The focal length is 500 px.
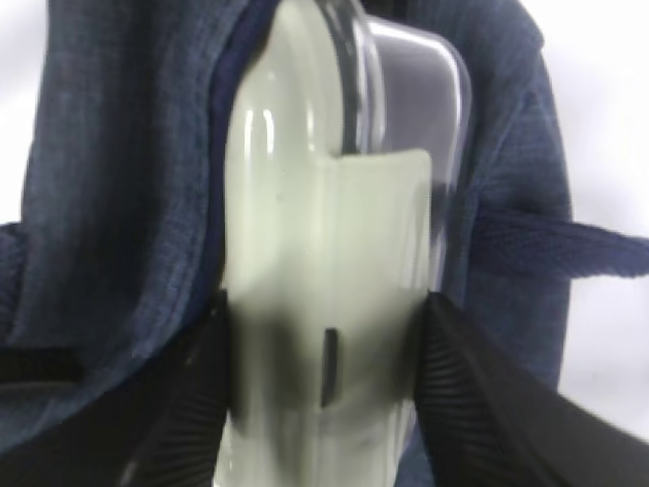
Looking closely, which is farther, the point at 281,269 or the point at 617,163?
the point at 617,163

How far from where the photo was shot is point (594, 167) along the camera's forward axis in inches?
10.60

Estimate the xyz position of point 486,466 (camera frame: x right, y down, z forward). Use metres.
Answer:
(0.023, 0.032, 0.073)

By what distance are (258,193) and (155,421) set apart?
4.2cm

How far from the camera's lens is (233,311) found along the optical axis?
106 mm

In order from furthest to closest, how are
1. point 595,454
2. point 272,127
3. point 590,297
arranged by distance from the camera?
point 590,297 > point 272,127 > point 595,454

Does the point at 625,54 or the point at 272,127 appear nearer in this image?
the point at 272,127

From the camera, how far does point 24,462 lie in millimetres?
62

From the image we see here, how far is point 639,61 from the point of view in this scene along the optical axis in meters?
0.27

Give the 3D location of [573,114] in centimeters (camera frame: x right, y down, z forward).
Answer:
(13.5, -7.0, 27.3)

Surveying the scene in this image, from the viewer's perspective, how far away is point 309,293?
95mm

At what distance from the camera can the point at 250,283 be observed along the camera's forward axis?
10.0 centimetres

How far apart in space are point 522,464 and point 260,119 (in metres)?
0.07

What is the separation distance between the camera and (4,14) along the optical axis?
1.060 feet

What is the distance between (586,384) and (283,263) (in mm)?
223

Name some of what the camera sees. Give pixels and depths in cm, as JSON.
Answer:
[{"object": "lunch box", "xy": [327, 263], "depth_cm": 9.3}]

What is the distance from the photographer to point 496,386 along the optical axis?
0.263ft

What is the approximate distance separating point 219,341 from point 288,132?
0.04 m
